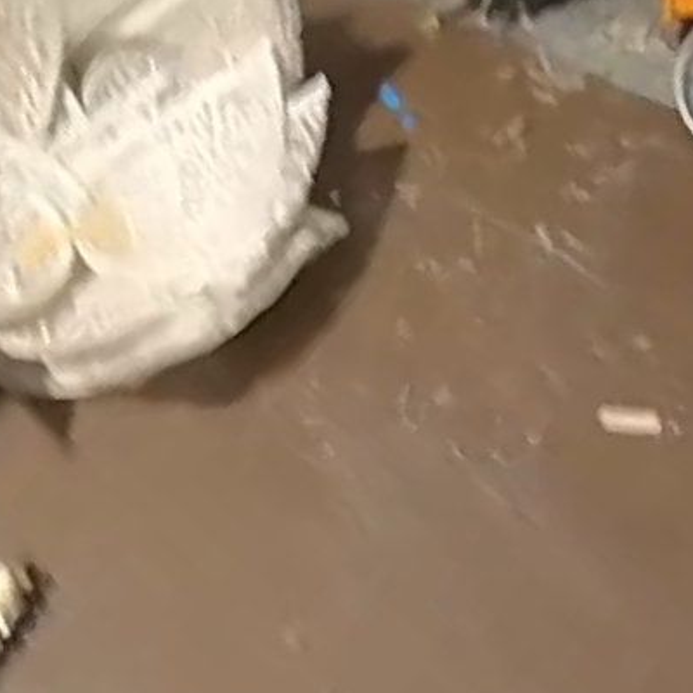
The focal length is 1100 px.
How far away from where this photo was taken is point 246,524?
0.437 m

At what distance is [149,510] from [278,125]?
0.174 meters

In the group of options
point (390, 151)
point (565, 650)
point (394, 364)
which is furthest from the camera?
point (390, 151)

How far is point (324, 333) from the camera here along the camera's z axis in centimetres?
48.2

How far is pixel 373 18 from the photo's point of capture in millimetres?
586

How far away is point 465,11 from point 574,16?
0.193 ft

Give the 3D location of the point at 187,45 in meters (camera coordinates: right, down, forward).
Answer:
(-0.073, -0.138, 0.499)

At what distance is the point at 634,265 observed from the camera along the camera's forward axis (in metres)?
0.493

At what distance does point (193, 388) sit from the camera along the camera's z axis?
471 millimetres

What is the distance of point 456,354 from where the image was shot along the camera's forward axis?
0.473 m

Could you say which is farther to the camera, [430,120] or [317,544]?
[430,120]

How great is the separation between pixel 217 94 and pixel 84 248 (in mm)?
92

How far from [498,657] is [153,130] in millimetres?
269

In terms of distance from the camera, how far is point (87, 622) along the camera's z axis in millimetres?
426

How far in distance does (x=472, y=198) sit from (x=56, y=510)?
0.234 meters

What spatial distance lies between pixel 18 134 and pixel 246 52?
0.358 ft

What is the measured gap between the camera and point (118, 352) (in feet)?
1.492

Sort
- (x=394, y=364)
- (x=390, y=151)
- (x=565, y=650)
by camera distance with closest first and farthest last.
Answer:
(x=565, y=650)
(x=394, y=364)
(x=390, y=151)

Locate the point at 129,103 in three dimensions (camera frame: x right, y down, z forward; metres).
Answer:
(-0.101, -0.113, 0.504)

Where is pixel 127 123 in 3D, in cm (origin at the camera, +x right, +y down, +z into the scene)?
(-10.1, -10.3, 50.2)

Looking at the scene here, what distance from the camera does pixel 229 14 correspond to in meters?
0.489

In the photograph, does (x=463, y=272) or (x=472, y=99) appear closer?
(x=463, y=272)
